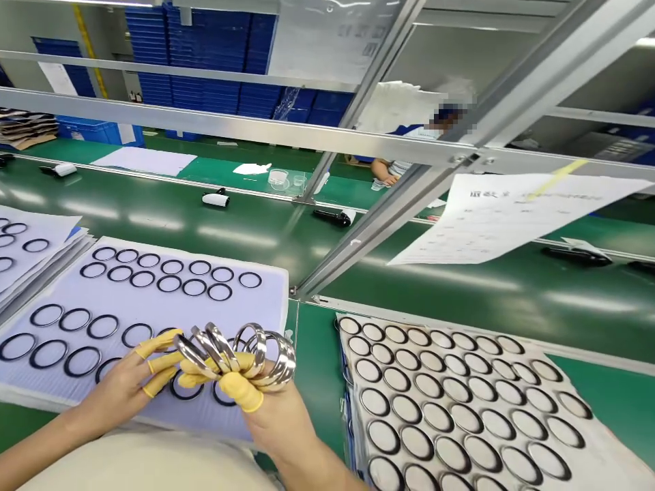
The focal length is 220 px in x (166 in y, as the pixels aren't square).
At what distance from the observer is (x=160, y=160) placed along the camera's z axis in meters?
0.956

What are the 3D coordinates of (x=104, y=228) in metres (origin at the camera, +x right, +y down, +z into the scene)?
(-1.520, -0.155, 1.069)

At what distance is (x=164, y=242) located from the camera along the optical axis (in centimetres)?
121.2

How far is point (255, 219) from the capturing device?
1.098 metres

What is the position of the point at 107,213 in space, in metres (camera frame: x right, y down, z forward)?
(-1.470, -0.305, 1.051)

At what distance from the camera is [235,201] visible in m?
0.916

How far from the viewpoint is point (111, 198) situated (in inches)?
41.55

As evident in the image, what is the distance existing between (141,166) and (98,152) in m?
0.815

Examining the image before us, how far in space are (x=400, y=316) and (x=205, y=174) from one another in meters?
1.167

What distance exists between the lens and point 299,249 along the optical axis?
54.33 inches

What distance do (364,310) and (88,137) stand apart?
211.4cm

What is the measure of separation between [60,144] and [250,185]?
1412mm

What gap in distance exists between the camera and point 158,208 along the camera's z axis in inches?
46.82

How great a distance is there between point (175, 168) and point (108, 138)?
0.855 metres

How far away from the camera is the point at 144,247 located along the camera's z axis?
429mm

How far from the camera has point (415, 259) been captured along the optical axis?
0.371 metres

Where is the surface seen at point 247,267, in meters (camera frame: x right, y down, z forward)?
(-0.186, 0.074, 0.514)
